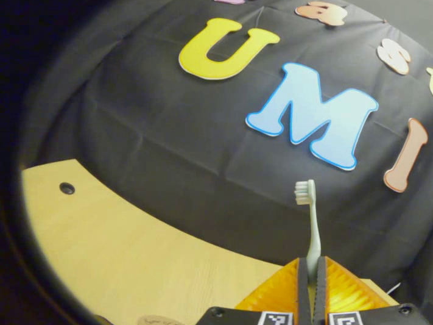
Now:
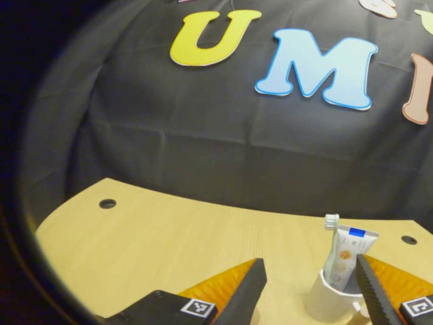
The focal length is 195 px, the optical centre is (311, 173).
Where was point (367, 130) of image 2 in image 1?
[345, 190]
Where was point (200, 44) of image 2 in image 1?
[209, 54]
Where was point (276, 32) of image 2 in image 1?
[286, 64]
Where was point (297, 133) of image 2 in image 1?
[273, 177]
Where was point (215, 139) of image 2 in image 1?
[190, 161]
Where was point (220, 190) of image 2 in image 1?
[180, 214]
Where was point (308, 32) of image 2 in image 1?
[316, 72]
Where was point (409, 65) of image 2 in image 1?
[403, 130]
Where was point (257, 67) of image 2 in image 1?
[255, 97]
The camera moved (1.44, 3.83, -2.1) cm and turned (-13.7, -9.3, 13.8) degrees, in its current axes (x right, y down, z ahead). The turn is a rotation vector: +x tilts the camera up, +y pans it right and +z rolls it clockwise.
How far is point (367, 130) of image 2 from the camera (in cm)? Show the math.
In image 1: (345, 190)
Lens distortion: too large to triangulate
Depth by eye: about 73.7 cm
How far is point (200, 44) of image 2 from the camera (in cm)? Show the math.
In image 1: (209, 54)
Lens distortion: too large to triangulate
Depth by eye: about 51.0 cm
